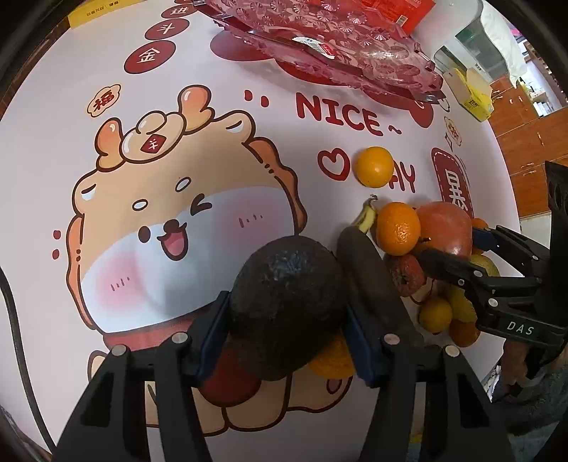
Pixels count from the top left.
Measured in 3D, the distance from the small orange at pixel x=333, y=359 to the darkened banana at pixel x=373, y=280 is 2.0 in.
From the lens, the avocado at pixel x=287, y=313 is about 3.3 in away.
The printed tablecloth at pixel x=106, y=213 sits 4.3 in from the camera.
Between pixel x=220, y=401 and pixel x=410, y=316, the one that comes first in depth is pixel x=220, y=401.
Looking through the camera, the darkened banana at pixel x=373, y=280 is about 4.6 in away.
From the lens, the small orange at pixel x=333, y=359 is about 4.2 in away.
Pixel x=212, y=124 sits 5.4 in from the camera.
